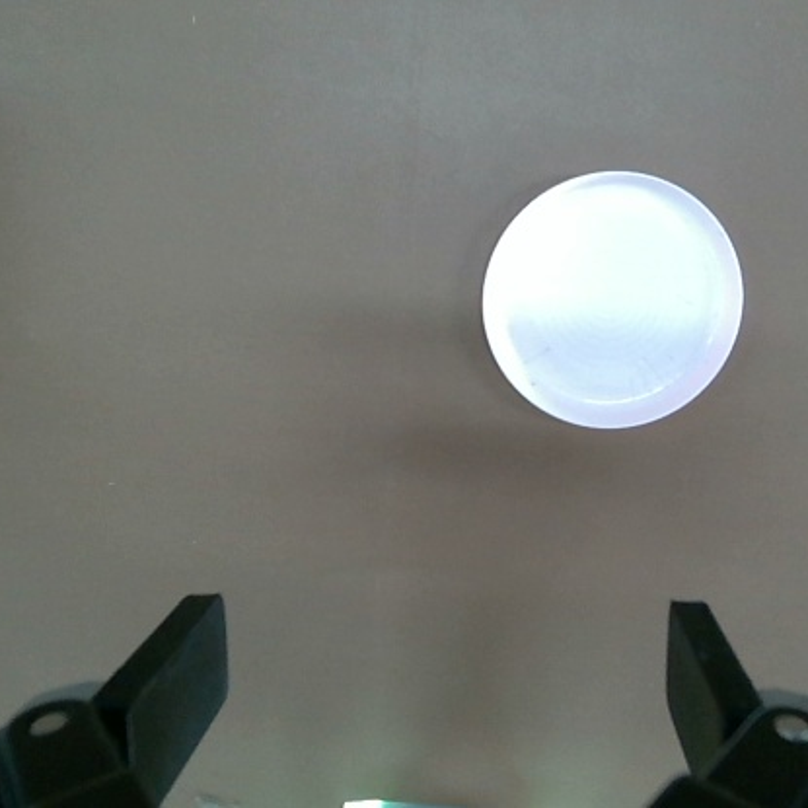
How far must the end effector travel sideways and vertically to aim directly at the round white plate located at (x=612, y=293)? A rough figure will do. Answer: 9 centimetres right, then 5 centimetres up
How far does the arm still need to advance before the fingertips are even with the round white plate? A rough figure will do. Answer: about 39 centimetres
